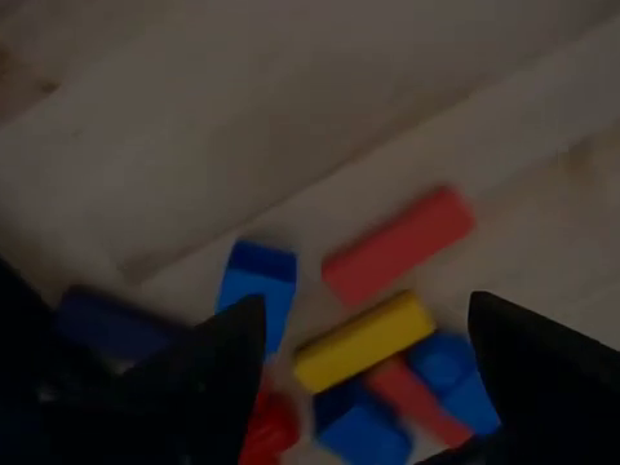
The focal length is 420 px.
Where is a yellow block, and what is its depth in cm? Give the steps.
Location: (395, 323)
Edges: (298, 378), (424, 308)
Size in pixels = √((424 − 298)² + (378 − 308)²) = 144 px
Real size ≈ 7.6 cm
Depth = focal length × real size ÷ size in pixels = 420 × 7.6 ÷ 144 = 22.2 cm
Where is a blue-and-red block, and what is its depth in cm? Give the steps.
Location: (441, 357)
Edges: (426, 338), (498, 426)
Size in pixels = √((498 − 426)² + (426 − 338)²) = 114 px
Real size ≈ 6.3 cm
Depth = focal length × real size ÷ size in pixels = 420 × 6.3 ÷ 114 = 23.2 cm
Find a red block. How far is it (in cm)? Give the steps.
Location: (435, 224)
Edges: (332, 288), (465, 204)
Size in pixels = √((465 − 332)² + (288 − 204)²) = 157 px
Real size ≈ 7.7 cm
Depth = focal length × real size ÷ size in pixels = 420 × 7.7 ÷ 157 = 20.6 cm
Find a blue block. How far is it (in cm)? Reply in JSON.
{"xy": [260, 273], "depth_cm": 18.5}
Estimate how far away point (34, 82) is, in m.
0.176
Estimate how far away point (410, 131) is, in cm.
19.7
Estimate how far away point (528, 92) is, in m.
0.194
